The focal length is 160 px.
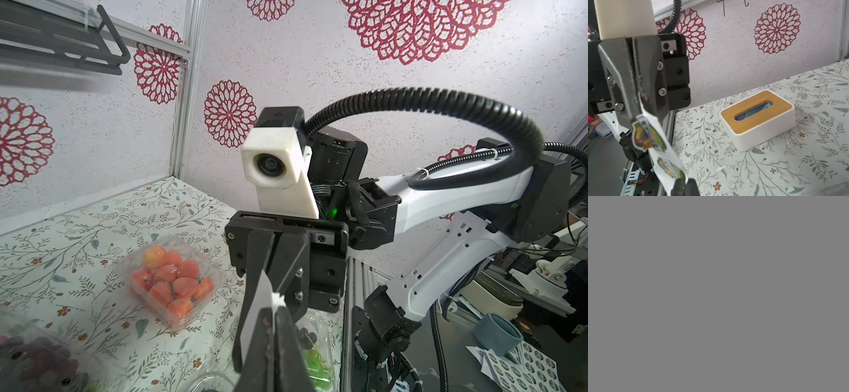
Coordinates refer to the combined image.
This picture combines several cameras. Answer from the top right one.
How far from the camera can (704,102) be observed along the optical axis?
78.7 centimetres

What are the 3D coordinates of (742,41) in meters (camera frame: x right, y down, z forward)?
(0.088, -0.213, 0.682)

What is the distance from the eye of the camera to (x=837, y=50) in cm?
77.6

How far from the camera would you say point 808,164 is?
0.41 m

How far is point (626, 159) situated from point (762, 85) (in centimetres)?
63.9

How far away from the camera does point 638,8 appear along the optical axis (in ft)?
0.39

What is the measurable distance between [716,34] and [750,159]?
1.443ft

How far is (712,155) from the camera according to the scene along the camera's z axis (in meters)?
0.48

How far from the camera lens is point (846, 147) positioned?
427 mm

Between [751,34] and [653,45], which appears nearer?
[653,45]

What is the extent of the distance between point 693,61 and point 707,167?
40.5 cm

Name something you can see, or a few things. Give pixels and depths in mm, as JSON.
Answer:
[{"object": "wooden lid", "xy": [756, 118], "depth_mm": 473}, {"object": "sticker", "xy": [672, 171], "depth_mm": 90}, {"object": "sheet", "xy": [654, 146], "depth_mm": 82}]

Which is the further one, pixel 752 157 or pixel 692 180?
pixel 752 157

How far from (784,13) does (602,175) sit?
2.807ft

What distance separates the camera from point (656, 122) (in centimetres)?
8.1

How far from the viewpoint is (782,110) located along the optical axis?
1.557 feet

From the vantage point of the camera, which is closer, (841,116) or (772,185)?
(772,185)

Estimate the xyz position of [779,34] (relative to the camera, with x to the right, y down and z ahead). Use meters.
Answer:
(0.230, -0.233, 0.697)
